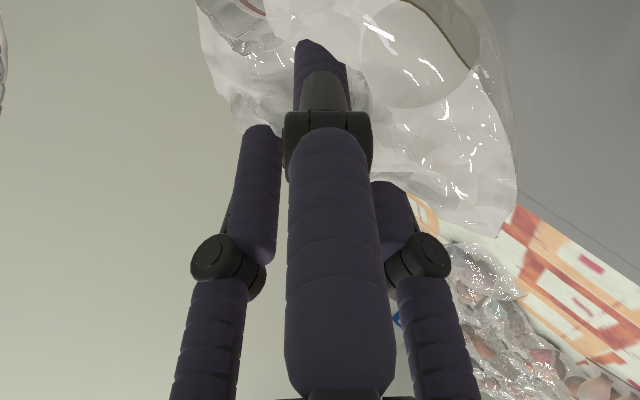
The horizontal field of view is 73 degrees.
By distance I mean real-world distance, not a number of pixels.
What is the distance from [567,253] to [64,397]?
2.865 feet

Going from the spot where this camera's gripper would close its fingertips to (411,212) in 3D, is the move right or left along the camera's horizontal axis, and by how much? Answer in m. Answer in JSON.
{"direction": "right", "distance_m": 0.026}

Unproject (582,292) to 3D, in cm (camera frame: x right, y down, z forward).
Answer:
(31.5, 11.1, 51.7)

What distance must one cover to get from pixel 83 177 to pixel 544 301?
67.0 centimetres

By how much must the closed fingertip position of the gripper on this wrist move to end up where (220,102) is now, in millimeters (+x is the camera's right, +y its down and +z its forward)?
(-144, -122, 496)

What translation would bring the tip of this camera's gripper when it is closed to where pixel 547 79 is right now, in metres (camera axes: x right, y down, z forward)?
(0.092, -0.030, 0.044)

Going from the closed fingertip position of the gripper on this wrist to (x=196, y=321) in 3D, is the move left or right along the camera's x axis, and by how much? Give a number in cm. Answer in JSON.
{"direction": "left", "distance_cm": 2.8}

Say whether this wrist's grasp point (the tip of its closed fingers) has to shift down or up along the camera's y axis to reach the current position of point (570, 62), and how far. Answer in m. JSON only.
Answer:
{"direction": "up", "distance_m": 0.031}

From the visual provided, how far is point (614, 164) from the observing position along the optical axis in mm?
181

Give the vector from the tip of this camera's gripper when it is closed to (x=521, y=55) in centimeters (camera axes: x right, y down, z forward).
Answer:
(8.2, -4.0, 4.5)

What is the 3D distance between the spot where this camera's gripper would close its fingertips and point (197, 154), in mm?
562

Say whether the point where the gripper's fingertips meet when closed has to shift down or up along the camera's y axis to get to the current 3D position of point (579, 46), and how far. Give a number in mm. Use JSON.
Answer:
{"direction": "up", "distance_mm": 34}

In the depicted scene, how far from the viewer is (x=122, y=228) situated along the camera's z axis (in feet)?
2.12

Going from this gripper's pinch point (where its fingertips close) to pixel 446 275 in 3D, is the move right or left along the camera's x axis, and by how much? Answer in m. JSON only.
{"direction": "right", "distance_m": 0.032}

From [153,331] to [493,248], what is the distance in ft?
2.18

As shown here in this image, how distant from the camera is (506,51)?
0.589ft

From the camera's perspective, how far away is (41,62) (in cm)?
43.8

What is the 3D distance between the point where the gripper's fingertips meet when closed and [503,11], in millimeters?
94

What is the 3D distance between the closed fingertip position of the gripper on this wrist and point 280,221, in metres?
0.82

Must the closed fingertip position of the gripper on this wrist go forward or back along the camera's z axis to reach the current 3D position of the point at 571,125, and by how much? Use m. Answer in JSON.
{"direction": "forward", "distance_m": 0.054}
